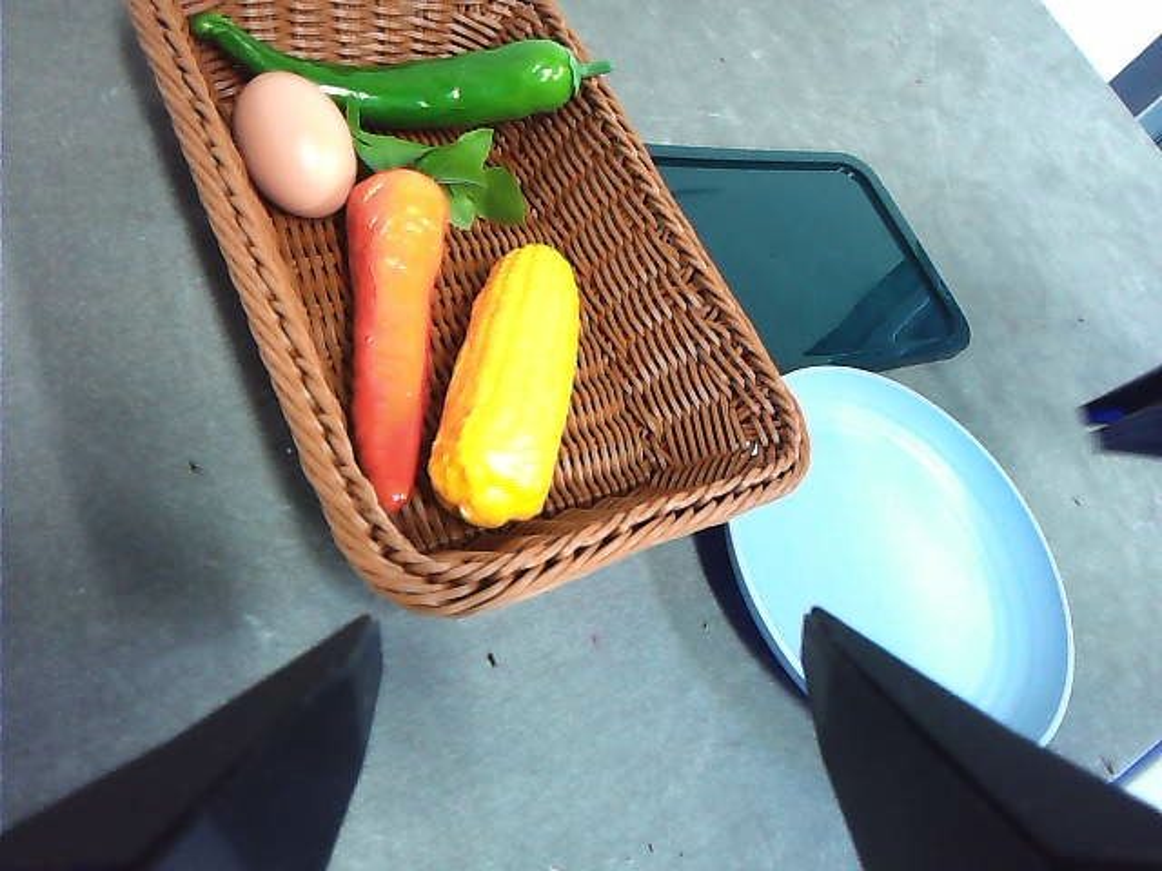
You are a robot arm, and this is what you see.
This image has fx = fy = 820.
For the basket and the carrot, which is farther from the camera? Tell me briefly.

The basket sits farther back.

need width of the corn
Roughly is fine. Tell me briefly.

About 4cm across.

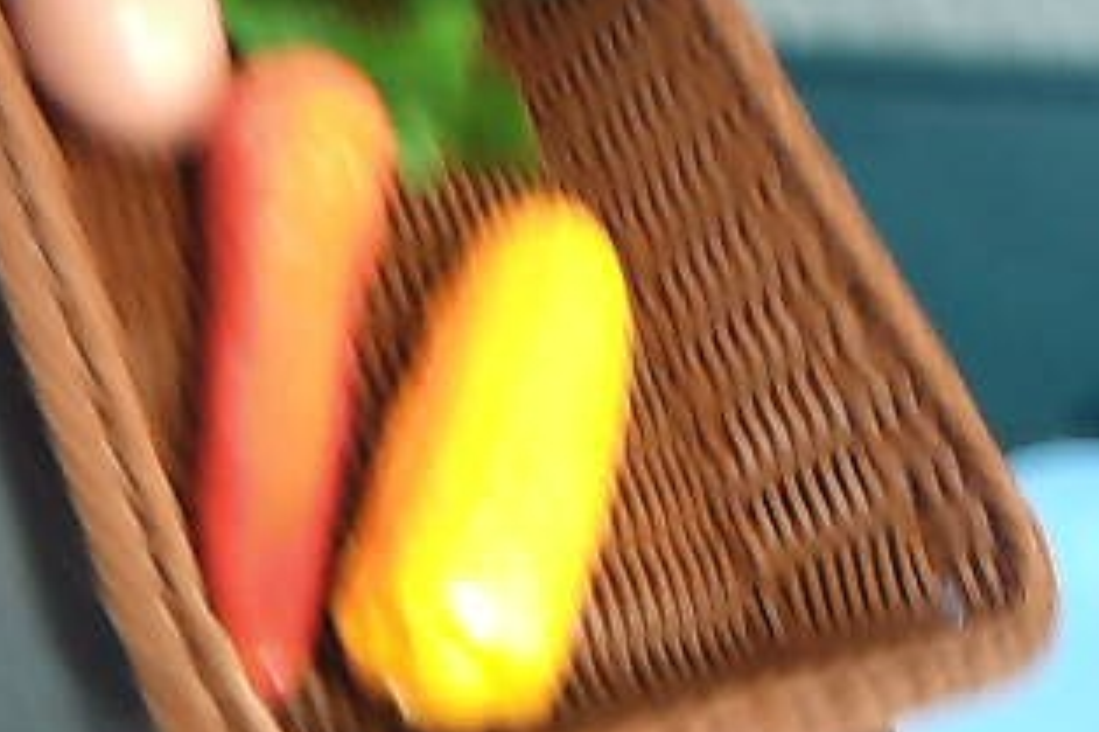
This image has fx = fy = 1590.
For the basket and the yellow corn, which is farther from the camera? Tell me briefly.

The basket sits farther back.

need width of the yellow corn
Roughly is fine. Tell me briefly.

About 5cm across.

